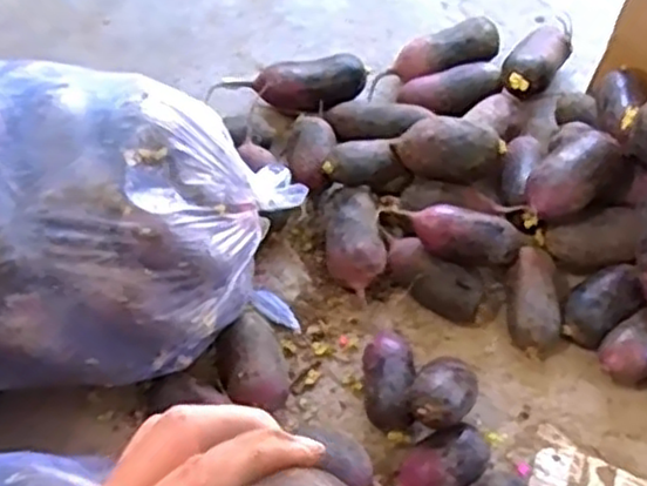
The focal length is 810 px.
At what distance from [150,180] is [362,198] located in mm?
265

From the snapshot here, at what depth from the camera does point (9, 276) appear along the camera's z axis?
0.653 m

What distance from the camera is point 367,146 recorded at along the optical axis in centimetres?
88.3

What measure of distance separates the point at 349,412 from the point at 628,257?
0.342 m

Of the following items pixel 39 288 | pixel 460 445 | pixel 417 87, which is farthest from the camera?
pixel 417 87

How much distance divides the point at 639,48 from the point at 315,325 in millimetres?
479

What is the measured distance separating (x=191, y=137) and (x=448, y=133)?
0.933ft

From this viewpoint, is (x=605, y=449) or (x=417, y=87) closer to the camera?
(x=605, y=449)

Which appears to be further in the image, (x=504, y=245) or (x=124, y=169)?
(x=504, y=245)

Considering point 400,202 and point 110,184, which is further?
point 400,202

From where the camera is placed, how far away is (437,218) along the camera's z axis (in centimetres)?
81.9

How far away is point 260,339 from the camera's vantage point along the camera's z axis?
2.563 feet

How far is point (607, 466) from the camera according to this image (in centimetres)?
77.9

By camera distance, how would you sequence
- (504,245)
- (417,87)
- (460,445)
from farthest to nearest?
1. (417,87)
2. (504,245)
3. (460,445)

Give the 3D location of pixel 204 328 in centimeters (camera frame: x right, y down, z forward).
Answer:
(-10.5, 7.5, 72.8)

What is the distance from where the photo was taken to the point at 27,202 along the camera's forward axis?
26.13 inches

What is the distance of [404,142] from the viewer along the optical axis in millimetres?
875

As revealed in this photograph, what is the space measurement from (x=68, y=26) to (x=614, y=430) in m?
0.823

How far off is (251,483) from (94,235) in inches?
17.47

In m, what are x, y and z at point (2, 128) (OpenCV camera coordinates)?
(-0.262, -0.094, 0.684)

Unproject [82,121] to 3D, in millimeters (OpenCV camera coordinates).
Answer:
(-200, -101, 688)

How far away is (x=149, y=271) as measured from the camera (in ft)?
2.255

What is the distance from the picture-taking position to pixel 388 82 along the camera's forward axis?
1018 millimetres
